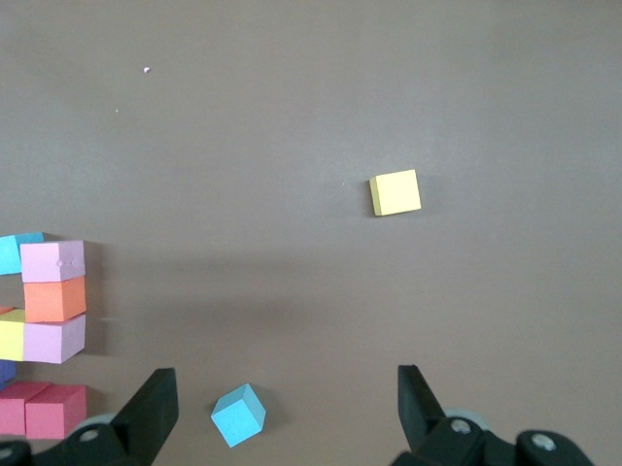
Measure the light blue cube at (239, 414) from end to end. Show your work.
Real span ≈ 7.5 cm
Opposite edges: (217, 428), (259, 402)
Span in pixels = √((259 − 217)² + (428 − 402)²) = 49 px
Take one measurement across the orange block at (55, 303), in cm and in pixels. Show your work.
Real span ≈ 6.0 cm
Opposite edges: (53, 283), (58, 321)
Span in pixels = √((58 − 53)² + (321 − 283)²) = 38 px
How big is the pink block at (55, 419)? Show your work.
Real span ≈ 8.1 cm
Opposite edges: (55, 385), (55, 438)
Span in pixels = 438 − 385 = 53 px
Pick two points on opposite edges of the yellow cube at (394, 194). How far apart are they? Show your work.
Real span ≈ 5.8 cm
Opposite edges: (391, 172), (398, 212)
Span in pixels = √((398 − 391)² + (212 − 172)²) = 41 px
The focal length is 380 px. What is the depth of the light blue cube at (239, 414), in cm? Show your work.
Depth = focal length × real span / span in pixels = 380 × 7.5 / 49 = 58.2 cm
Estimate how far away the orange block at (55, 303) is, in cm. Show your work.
Depth = focal length × real span / span in pixels = 380 × 6.0 / 38 = 60.0 cm
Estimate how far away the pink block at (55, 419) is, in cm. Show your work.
Depth = focal length × real span / span in pixels = 380 × 8.1 / 53 = 58.1 cm
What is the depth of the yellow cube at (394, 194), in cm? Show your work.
Depth = focal length × real span / span in pixels = 380 × 5.8 / 41 = 53.8 cm
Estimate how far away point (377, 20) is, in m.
0.591
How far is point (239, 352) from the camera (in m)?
0.637
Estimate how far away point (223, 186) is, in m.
0.615
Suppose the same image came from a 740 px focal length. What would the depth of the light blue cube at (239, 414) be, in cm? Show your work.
Depth = focal length × real span / span in pixels = 740 × 7.5 / 49 = 113.3 cm
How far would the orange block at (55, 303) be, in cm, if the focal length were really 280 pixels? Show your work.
Depth = focal length × real span / span in pixels = 280 × 6.0 / 38 = 44.2 cm
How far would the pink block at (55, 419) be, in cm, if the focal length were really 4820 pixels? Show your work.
Depth = focal length × real span / span in pixels = 4820 × 8.1 / 53 = 736.6 cm
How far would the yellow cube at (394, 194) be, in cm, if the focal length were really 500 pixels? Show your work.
Depth = focal length × real span / span in pixels = 500 × 5.8 / 41 = 70.7 cm
